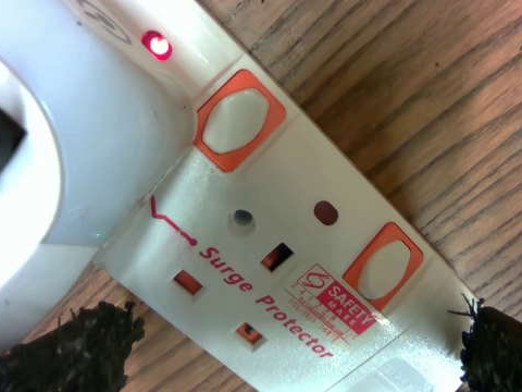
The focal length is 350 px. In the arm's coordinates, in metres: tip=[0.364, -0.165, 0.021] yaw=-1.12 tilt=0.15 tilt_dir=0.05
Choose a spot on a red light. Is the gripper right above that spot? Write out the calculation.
Red light: at (154, 41)
Going straight down, the gripper lands at: (301, 322)
Gap right in the picture ≈ -0.031 m
Gap up in the picture ≈ 0.071 m
Picture right, in the arm's axes = (cos(yaw), sin(yaw)) = (cos(-1.12), sin(-1.12)) = (0.436, -0.900)
Picture up, in the arm's axes = (-sin(yaw), cos(yaw)) = (0.900, 0.436)
Move = gap right × picture right + gap up × picture up = -0.031 × (0.436, -0.900) + 0.071 × (0.900, 0.436) = (0.050, 0.059) m
New position = tip + move = (0.364, -0.165) + (0.050, 0.059) = (0.414, -0.106) m
Length of the move = √(0.050² + 0.059²) = 0.077 m
Lined up (within 0.02 m)? 0.077 ≥ 0.02, so no
